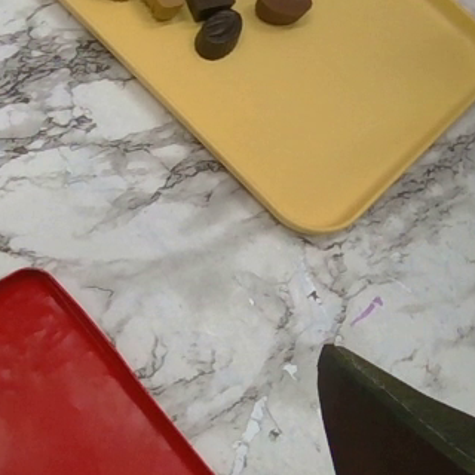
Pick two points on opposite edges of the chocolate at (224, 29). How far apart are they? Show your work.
Physical size ≈ 3.5 cm
Edges: (199, 55), (239, 15)
Size in pixels = sqrt((239 - 199)^2 + (55 - 15)^2) = 57 px
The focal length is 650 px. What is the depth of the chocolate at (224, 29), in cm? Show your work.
Depth = focal length * physical size / size in pixels = 650 * 3.5 / 57 = 39.9 cm
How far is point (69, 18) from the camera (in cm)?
40.2
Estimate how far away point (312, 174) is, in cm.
39.6
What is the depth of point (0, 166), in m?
0.36
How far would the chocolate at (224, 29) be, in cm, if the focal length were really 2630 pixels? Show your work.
Depth = focal length * physical size / size in pixels = 2630 * 3.5 / 57 = 161.5 cm
